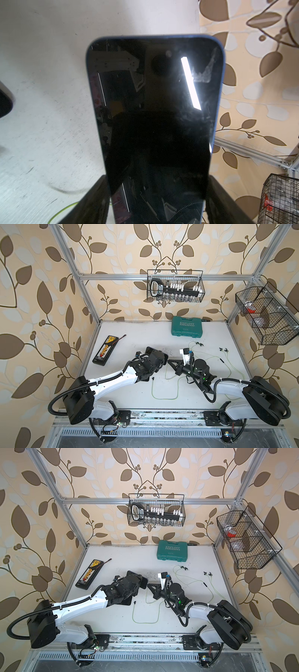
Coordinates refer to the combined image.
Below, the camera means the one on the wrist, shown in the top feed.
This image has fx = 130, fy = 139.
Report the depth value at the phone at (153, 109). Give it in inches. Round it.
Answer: 3in
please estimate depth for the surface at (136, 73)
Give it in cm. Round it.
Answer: 7cm
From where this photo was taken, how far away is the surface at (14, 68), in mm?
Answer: 136mm
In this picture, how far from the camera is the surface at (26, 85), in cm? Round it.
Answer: 14cm
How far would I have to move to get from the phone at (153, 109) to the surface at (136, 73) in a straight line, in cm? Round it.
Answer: 2cm
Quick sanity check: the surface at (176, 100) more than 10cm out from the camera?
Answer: no
